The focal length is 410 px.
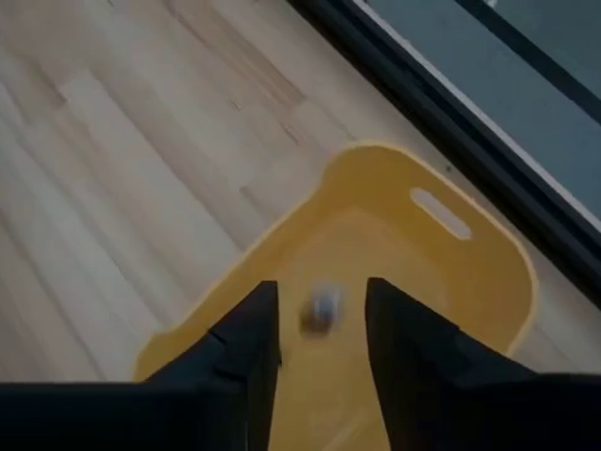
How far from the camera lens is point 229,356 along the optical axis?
6.5 centimetres

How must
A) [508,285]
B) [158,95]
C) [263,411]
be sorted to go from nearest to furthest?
[263,411] < [508,285] < [158,95]

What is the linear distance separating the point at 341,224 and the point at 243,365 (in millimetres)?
166

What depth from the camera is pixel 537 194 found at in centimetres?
22.3

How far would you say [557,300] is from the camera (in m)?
0.226

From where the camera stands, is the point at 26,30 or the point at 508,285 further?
the point at 26,30

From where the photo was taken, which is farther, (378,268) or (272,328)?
(378,268)

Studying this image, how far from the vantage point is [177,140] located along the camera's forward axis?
0.239 metres

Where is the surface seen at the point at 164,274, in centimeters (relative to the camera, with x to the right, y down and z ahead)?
(-7.3, 2.7, 21.6)

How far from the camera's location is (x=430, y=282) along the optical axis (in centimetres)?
21.9

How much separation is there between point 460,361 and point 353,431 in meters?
0.152

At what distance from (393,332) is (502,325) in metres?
0.112

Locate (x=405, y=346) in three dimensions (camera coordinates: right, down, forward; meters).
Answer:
(0.019, 0.022, 0.076)

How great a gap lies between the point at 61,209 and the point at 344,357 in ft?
0.574

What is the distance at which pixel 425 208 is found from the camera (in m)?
0.196

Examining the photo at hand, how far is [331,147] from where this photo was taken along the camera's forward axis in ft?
0.804

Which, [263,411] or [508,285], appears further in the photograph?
[508,285]

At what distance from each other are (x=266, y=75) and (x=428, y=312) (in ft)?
0.690

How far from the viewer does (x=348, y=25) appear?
251 mm

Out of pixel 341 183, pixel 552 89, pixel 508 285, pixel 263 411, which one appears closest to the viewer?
pixel 263 411

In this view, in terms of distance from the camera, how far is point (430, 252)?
8.44 inches

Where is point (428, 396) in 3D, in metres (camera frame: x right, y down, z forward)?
(0.021, 0.028, 0.068)

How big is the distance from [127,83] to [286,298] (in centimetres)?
16.6
